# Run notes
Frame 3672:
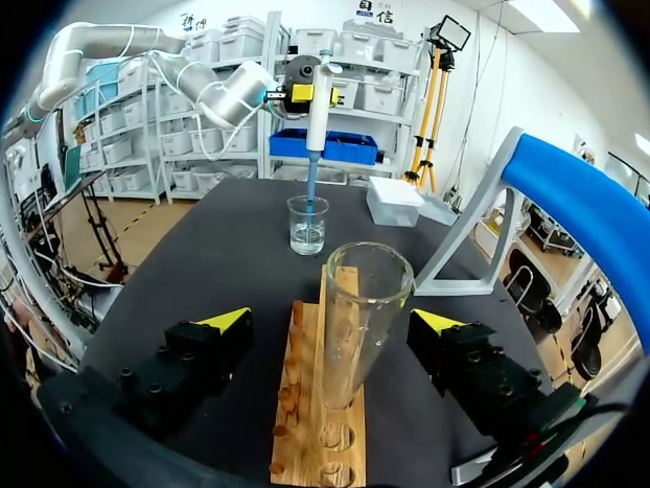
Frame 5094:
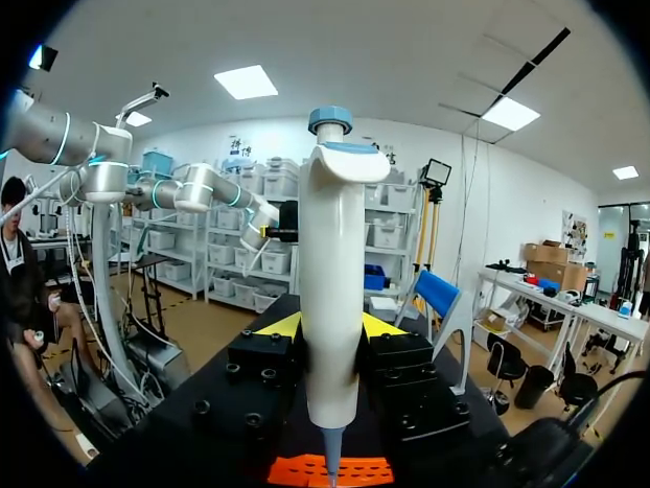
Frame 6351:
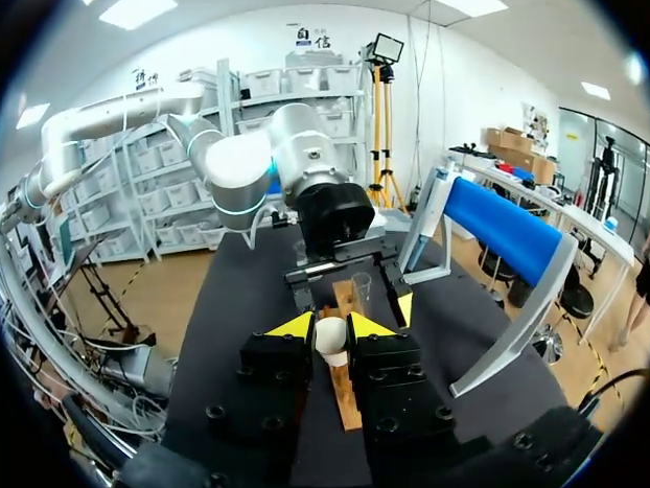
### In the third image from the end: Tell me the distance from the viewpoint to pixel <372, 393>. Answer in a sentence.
Relative to the camera, pixel <372, 393> sits at a depth of 19.2 cm.

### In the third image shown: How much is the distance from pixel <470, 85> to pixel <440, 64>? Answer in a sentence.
The distance of pixel <470, 85> from pixel <440, 64> is about 58.1 cm.

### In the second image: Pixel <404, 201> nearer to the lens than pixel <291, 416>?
no

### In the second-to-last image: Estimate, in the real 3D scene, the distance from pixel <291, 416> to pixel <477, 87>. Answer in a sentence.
The distance of pixel <291, 416> from pixel <477, 87> is about 261.2 cm.

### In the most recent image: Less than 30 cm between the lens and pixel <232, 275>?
no

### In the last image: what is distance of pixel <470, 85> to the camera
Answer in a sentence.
From where the picture was taken, pixel <470, 85> is about 192.1 cm away.

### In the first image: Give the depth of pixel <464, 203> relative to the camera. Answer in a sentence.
The depth of pixel <464, 203> is 236.9 cm.

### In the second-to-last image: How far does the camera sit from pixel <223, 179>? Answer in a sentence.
The depth of pixel <223, 179> is 80.0 cm.

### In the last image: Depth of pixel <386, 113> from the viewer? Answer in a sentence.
The estimated depth of pixel <386, 113> from the camera is 171.5 cm.

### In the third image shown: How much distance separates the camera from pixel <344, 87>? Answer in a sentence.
From the lens, pixel <344, 87> is about 147.1 cm away.

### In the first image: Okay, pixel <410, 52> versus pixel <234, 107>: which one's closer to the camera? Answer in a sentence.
Comparing pixel <410, 52> with pixel <234, 107>, the nearer to the camera is pixel <234, 107>.

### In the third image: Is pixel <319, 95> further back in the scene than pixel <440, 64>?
no

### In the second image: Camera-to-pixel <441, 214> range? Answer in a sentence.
The z-distance from the camera to pixel <441, 214> is 252.9 cm.

